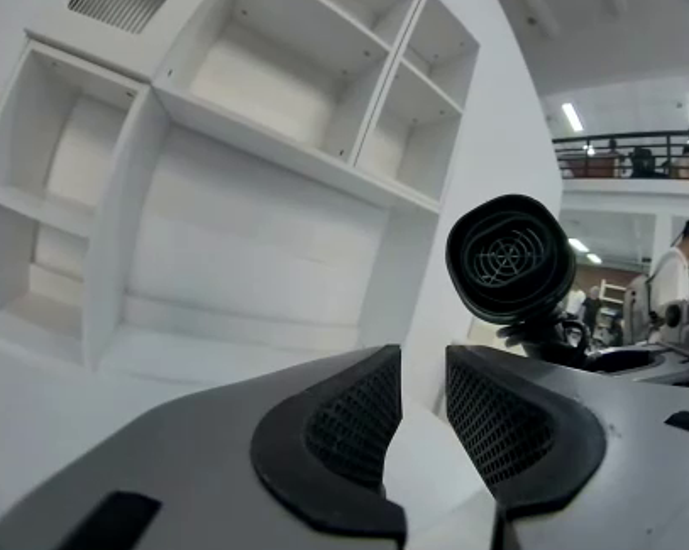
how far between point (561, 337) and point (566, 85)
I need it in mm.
5458
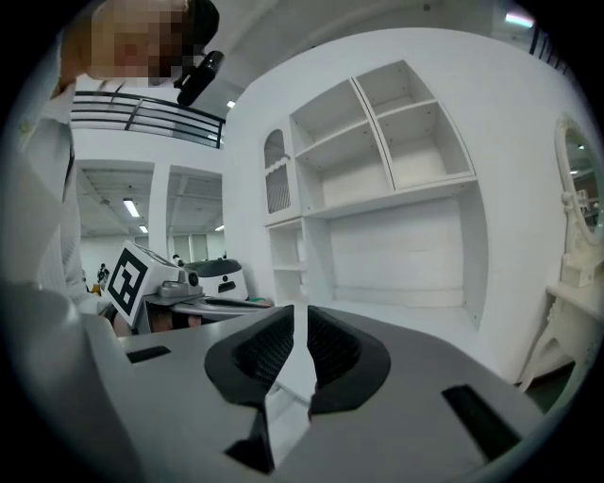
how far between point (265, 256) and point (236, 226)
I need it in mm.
662
